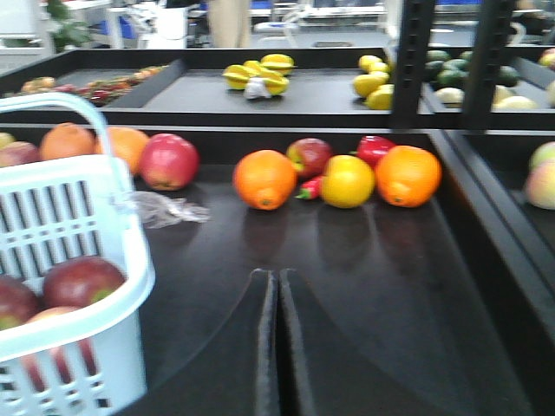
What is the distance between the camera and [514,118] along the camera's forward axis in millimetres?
847

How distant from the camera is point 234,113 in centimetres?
90.6

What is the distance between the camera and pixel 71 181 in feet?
1.575

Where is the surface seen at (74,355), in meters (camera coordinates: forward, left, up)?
(0.288, 0.134, -0.107)

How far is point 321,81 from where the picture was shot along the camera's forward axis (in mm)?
1393

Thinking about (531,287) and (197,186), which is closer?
(531,287)

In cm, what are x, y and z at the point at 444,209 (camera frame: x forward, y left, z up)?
(64.9, -25.2, -2.2)

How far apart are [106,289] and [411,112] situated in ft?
1.986

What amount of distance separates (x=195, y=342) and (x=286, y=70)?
115.0cm

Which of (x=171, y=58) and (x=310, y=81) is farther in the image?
(x=171, y=58)

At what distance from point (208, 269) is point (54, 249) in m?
0.181

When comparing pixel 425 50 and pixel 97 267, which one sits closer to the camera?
pixel 97 267

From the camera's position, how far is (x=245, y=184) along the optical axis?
651mm

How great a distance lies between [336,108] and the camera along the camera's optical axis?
113.0 centimetres

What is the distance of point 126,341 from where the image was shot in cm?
32.0

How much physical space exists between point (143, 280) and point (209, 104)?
953 millimetres

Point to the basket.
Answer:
(82, 251)

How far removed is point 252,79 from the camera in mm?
1216
